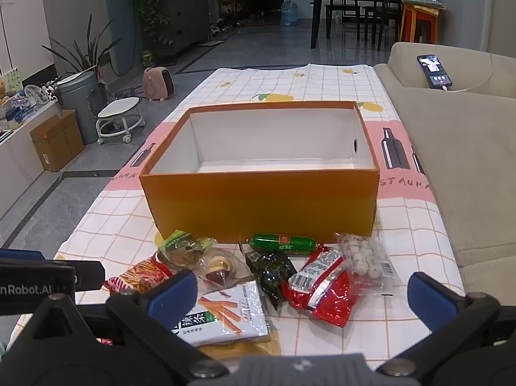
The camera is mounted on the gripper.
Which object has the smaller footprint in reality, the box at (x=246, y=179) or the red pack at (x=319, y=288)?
red pack

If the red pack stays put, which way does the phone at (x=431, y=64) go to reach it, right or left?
left

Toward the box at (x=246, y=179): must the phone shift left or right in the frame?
left

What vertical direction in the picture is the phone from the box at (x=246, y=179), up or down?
up

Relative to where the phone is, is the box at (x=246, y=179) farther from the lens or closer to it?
closer

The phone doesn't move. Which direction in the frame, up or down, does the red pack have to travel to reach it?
up

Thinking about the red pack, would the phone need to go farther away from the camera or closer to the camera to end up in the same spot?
closer

